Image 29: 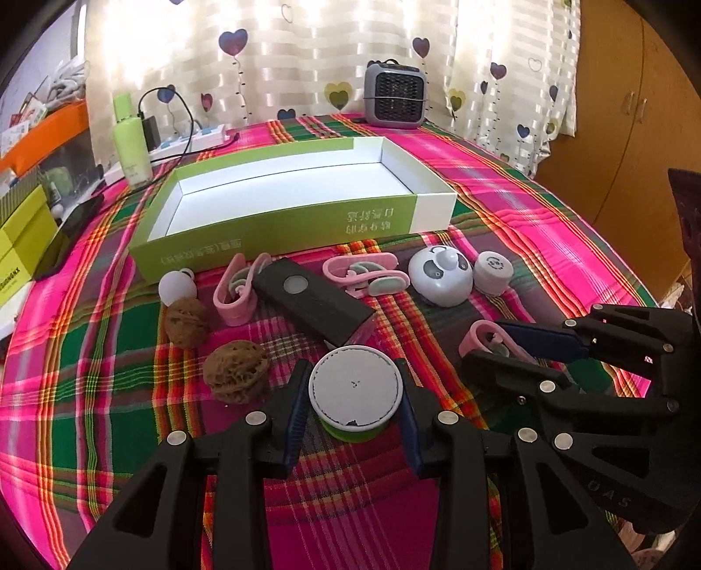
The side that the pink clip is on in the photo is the left.
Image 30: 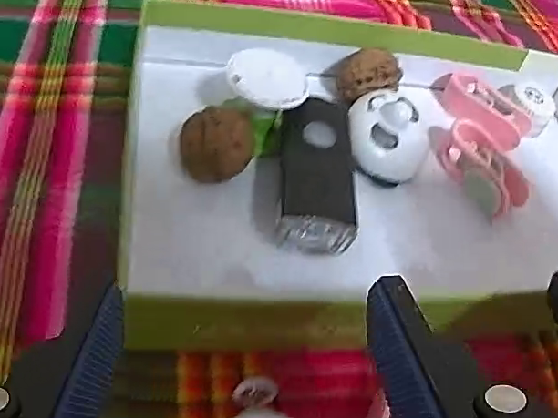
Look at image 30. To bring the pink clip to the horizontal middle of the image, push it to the left.
